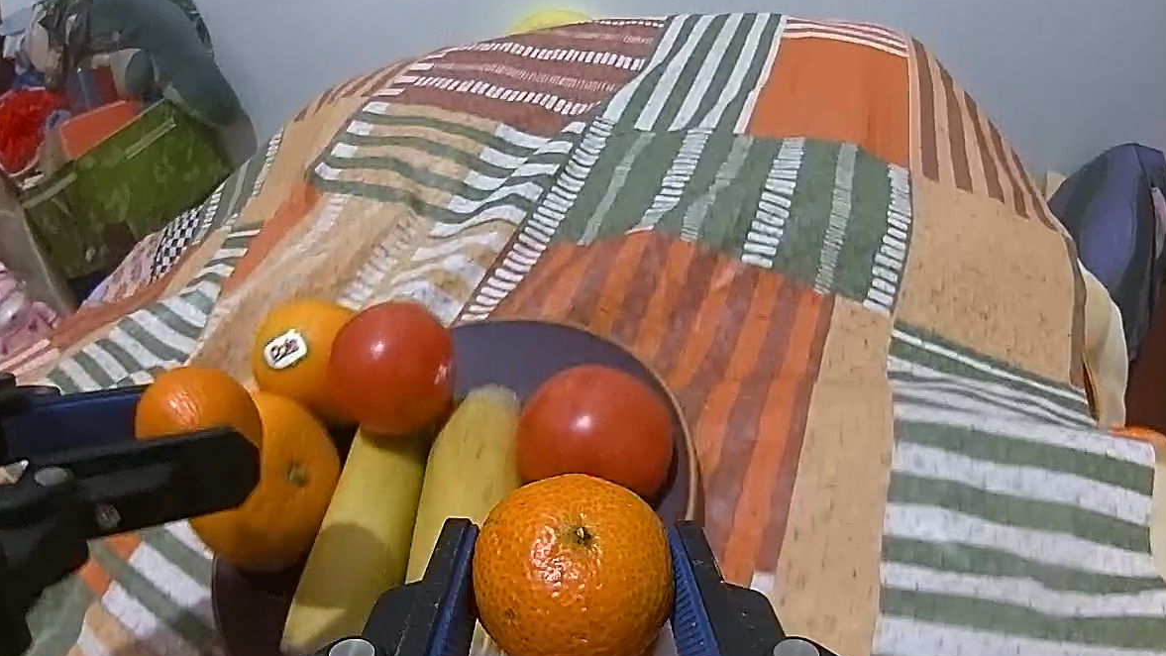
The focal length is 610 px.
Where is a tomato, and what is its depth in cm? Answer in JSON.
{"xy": [597, 420], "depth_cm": 18.3}
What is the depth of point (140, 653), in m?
0.192
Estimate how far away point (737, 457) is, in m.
0.217
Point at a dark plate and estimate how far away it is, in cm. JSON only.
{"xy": [515, 354], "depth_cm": 26.5}
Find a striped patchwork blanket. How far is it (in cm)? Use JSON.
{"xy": [785, 210], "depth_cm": 30.6}
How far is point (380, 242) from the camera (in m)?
0.371
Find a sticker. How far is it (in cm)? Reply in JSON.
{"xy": [284, 349], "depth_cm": 21.9}
